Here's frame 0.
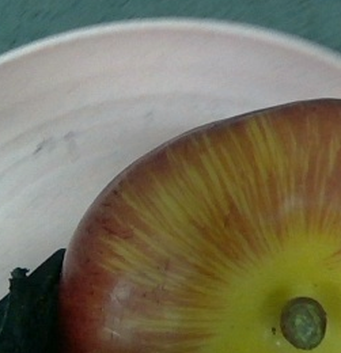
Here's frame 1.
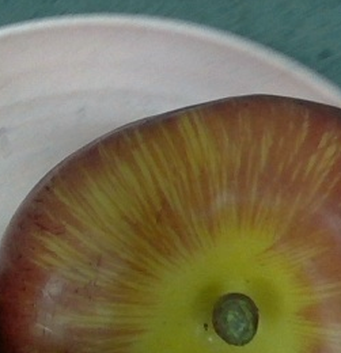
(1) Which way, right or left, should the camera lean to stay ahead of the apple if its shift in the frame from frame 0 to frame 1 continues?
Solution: left
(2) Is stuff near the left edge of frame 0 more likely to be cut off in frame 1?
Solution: yes
